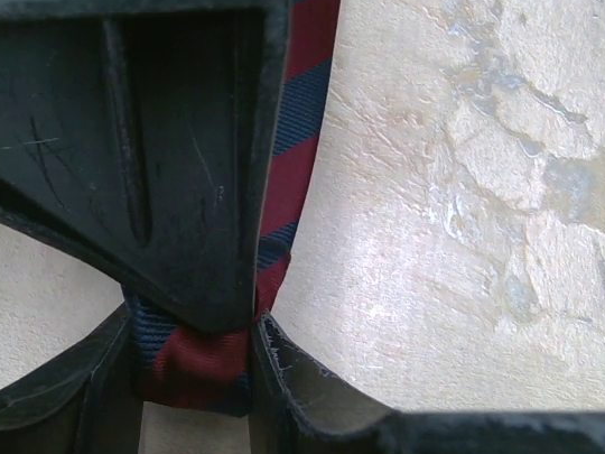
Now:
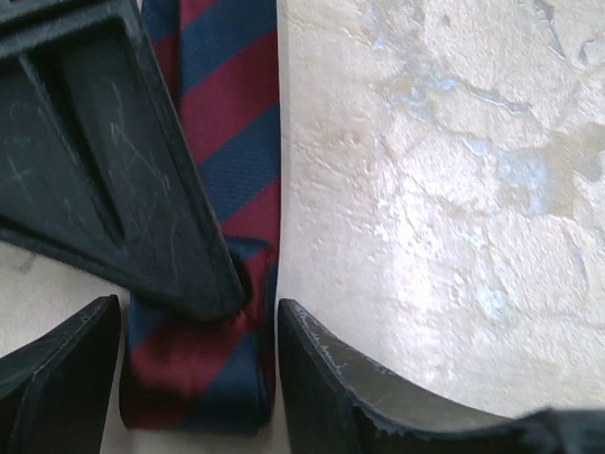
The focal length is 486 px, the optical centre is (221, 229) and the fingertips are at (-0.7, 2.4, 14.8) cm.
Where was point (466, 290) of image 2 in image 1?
[497, 282]
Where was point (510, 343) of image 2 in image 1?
[528, 336]
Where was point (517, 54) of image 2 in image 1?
[582, 65]
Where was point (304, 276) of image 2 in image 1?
[350, 244]
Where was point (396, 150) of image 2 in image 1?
[454, 138]
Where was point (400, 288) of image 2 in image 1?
[438, 270]
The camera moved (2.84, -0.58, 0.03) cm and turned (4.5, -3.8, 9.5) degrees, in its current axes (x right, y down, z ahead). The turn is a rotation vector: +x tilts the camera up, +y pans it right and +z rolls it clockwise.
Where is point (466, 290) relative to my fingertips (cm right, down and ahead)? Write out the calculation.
Match in image 1: (497, 282)
Lens distortion: small
Without the rotation = (497, 282) rotated by (-4.5, 3.8, -9.5) degrees = (552, 272)
Shift in x = 552 - 466 = 86 px
Pixels from centre = 552 - 221 = 331 px
Depth = (focal length * move right - pixels from centre * move ahead) / shift = (486 * 2.84 - 331 * 0.03) / 86 = (1380.24 - 9.93) / 86 = 1370.31 / 86 = 15.9 cm
Right of the camera = (x - centre x) * depth / focal length = (466 - 221) * 15.9 / 486 = 8.0 cm
Down from the camera = (y - centre y) * depth / focal length = (290 - 229) * 15.9 / 486 = 2.0 cm
Offset = (right, down, depth) - fingertips = (8.0, 2.0, 15.9) - (-0.7, 2.4, 14.8) = (8.7, -0.4, 1.1) cm
If I closed now, would that point be between the fingertips? no
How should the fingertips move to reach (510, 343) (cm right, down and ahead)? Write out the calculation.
Match in image 1: (528, 336)
Lens distortion: small
Without the rotation = (528, 336) rotated by (-4.5, 3.8, -9.5) degrees = (599, 324)
Shift in x = 599 - 510 = 89 px
Pixels from centre = 599 - 221 = 378 px
Depth = (focal length * move right - pixels from centre * move ahead) / shift = (486 * 2.84 - 378 * 0.03) / 89 = (1380.24 - 11.34) / 89 = 1368.9 / 89 = 15.4 cm
Right of the camera ~ 9.3 cm
Down from the camera ~ 3.7 cm
Offset = (right, down, depth) - fingertips = (9.3, 3.7, 15.4) - (-0.7, 2.4, 14.8) = (10.0, 1.3, 0.6) cm
If I closed now, would that point be between the fingertips? no
